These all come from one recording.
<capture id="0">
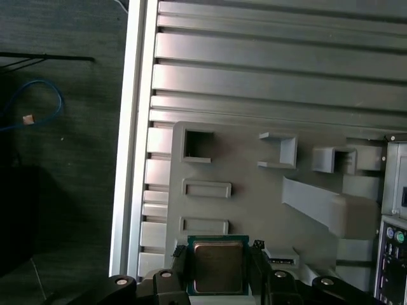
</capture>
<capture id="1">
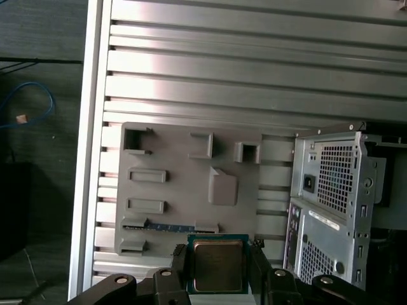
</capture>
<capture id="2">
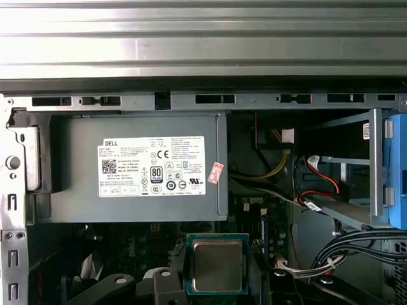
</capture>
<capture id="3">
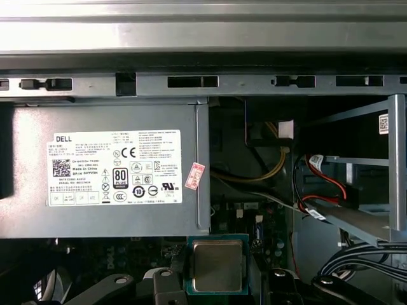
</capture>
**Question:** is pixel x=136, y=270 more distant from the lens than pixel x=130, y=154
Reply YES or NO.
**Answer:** YES

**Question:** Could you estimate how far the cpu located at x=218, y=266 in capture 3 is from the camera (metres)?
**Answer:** It's about 0.150 metres away.

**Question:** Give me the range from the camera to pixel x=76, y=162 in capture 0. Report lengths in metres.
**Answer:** 1.154 metres from the camera.

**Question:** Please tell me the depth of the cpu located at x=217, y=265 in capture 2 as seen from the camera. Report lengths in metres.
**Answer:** Close to 0.150 metres.

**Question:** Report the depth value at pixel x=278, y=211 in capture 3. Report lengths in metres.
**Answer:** Depth: 0.290 metres.

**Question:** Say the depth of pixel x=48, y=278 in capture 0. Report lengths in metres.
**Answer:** 1.163 metres from the camera.

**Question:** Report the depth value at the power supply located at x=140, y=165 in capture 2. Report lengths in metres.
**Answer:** It's about 0.182 metres away.

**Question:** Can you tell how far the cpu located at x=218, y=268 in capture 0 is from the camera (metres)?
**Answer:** Estimated at 0.149 metres.

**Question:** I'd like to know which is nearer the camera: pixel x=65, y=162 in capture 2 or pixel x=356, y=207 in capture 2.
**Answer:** Should be pixel x=65, y=162 in capture 2.

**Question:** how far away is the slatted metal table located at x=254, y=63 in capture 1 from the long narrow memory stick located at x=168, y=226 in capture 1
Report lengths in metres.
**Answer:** It's about 0.287 metres.

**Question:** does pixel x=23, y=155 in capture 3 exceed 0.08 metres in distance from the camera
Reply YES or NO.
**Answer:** YES

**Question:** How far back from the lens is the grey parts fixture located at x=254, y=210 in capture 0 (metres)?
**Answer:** 0.315 metres or so.

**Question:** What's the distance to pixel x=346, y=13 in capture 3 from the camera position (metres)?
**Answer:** I'd estimate 0.132 metres.

